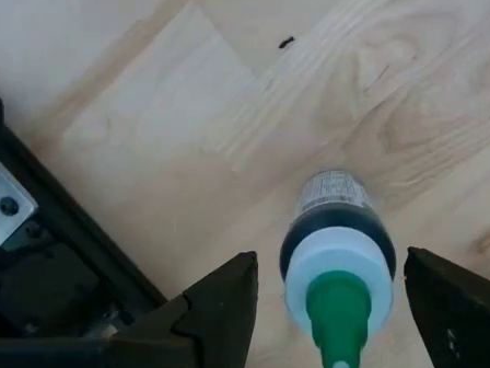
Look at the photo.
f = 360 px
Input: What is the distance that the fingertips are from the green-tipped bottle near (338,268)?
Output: Around 0.8 in
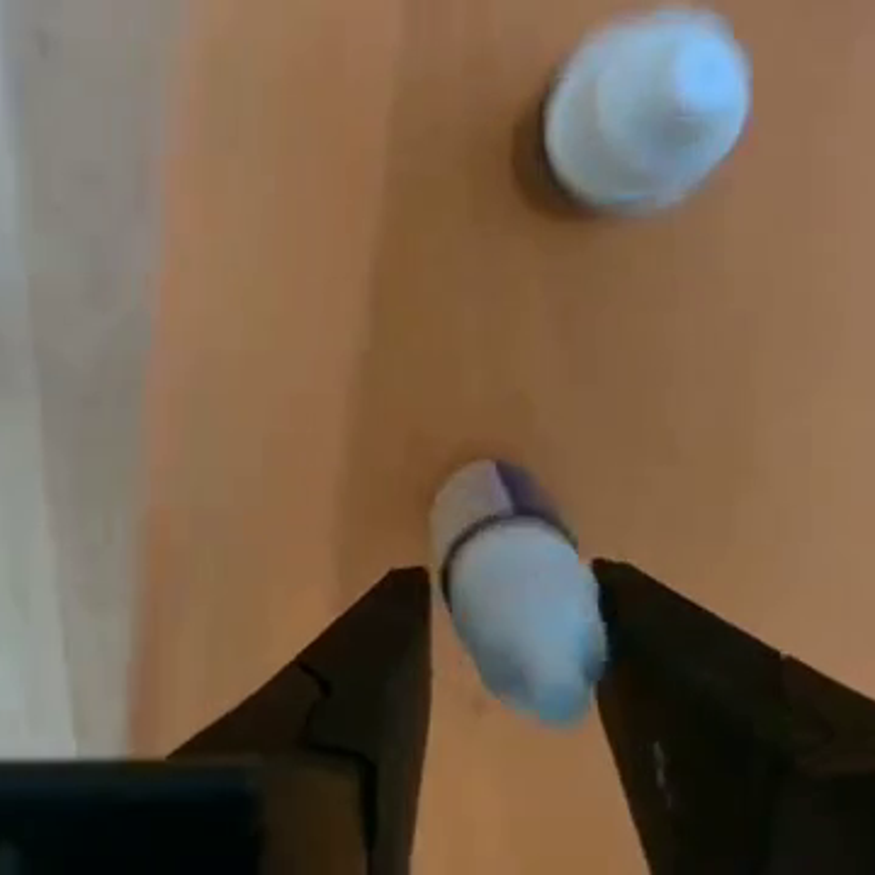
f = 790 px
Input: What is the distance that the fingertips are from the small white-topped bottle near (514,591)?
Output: Around 0.7 in
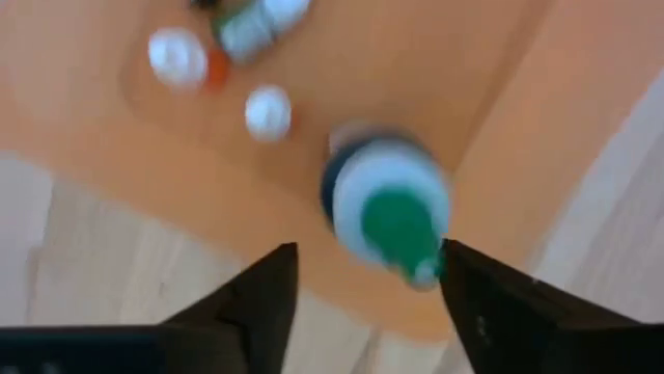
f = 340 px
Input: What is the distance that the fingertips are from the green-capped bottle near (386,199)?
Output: Around 1.4 in
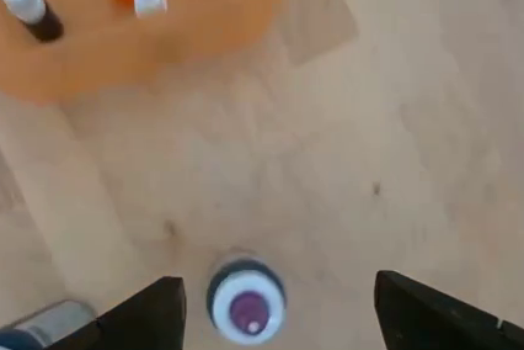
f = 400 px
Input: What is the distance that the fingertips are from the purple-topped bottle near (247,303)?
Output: Around 1.6 in
